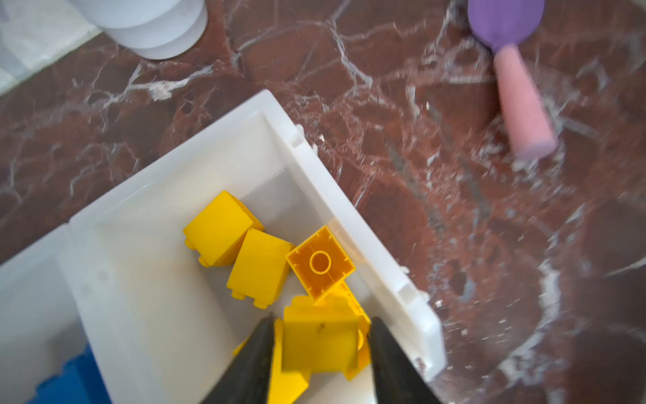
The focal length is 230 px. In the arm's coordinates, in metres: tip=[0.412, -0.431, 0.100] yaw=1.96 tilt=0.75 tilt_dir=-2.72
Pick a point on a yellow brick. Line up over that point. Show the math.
Yellow brick: at (321, 329)
Going straight down, the gripper lands at: (319, 332)
Offset right in the picture ≈ 0.000 m
Offset up in the picture ≈ 0.003 m
Picture right, in the arm's axes = (cos(yaw), sin(yaw)) = (cos(1.96), sin(1.96)) = (-0.379, 0.925)
Picture up, in the arm's axes = (-sin(yaw), cos(yaw)) = (-0.925, -0.379)
Move = offset right × picture right + offset up × picture up = 0.000 × (-0.379, 0.925) + 0.003 × (-0.925, -0.379) = (-0.003, -0.001) m
Target = tip + move = (0.412, -0.431) + (-0.003, -0.001) = (0.409, -0.432) m
Length of the move = √((-0.003)² + (-0.001)²) = 0.003 m
Lined up before the move (within 0.02 m)? 0.003 < 0.02, so yes
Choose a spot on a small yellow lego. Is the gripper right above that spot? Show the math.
Small yellow lego: at (216, 230)
Going straight down, the gripper lands at: (319, 332)
Offset right in the picture ≈ -0.072 m
Offset up in the picture ≈ 0.049 m
Picture right, in the arm's axes = (cos(yaw), sin(yaw)) = (cos(1.96), sin(1.96)) = (-0.379, 0.925)
Picture up, in the arm's axes = (-sin(yaw), cos(yaw)) = (-0.925, -0.379)
Move = offset right × picture right + offset up × picture up = -0.072 × (-0.379, 0.925) + 0.049 × (-0.925, -0.379) = (-0.018, -0.085) m
Target = tip + move = (0.412, -0.431) + (-0.018, -0.085) = (0.394, -0.516) m
Length of the move = √((-0.018)² + (-0.085)²) = 0.087 m
Lined up (within 0.02 m)? 0.087 ≥ 0.02, so no
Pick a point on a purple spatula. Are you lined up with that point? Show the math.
Purple spatula: at (503, 21)
Going straight down, the gripper lands at: (319, 332)
Offset right in the picture ≈ 0.174 m
Offset up in the picture ≈ 0.234 m
Picture right, in the arm's axes = (cos(yaw), sin(yaw)) = (cos(1.96), sin(1.96)) = (-0.379, 0.925)
Picture up, in the arm's axes = (-sin(yaw), cos(yaw)) = (-0.925, -0.379)
Move = offset right × picture right + offset up × picture up = 0.174 × (-0.379, 0.925) + 0.234 × (-0.925, -0.379) = (-0.282, 0.072) m
Target = tip + move = (0.412, -0.431) + (-0.282, 0.072) = (0.130, -0.359) m
Length of the move = √((-0.282)² + 0.072²) = 0.291 m
Lined up (within 0.02 m)? 0.291 ≥ 0.02, so no
